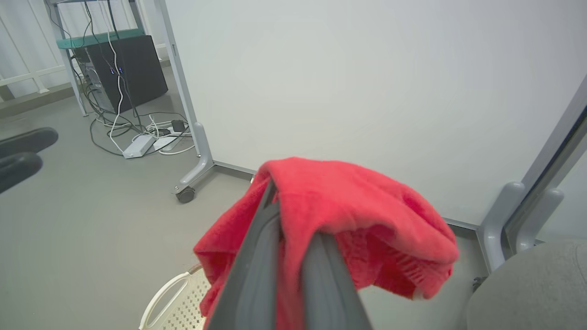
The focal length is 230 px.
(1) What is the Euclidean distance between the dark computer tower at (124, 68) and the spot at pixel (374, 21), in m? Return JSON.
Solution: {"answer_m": 1.745}
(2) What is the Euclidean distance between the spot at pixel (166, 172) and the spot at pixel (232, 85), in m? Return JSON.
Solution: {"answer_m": 0.568}
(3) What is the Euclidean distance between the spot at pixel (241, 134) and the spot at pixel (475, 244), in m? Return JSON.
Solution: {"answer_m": 0.810}
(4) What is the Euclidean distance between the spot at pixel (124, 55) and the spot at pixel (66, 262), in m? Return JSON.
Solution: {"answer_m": 1.421}
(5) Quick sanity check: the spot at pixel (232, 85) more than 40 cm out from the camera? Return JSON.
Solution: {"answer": true}
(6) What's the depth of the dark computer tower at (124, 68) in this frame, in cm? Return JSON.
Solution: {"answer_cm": 152.1}
